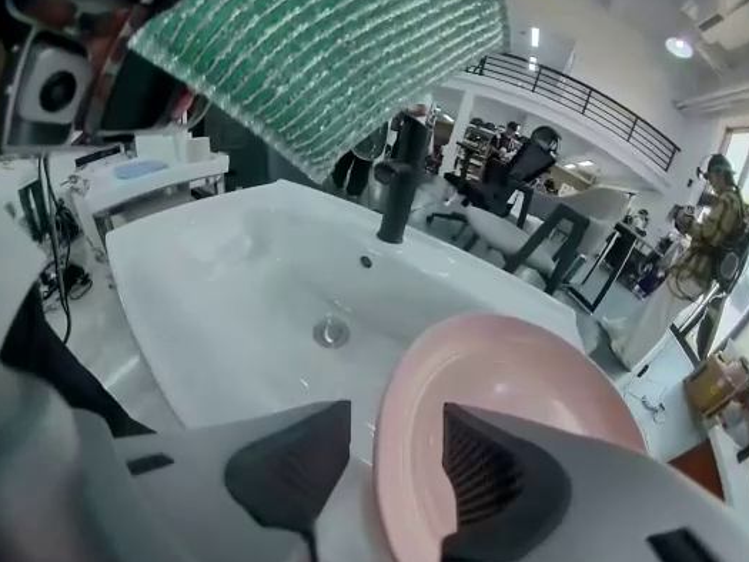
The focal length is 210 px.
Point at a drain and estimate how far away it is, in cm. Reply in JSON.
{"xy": [331, 333], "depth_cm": 32.5}
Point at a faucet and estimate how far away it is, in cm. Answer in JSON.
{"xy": [407, 167], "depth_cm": 26.9}
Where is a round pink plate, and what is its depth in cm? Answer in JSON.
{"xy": [482, 361], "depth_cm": 15.3}
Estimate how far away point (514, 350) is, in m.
0.161
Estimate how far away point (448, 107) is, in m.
3.829
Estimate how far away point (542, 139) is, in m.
1.073
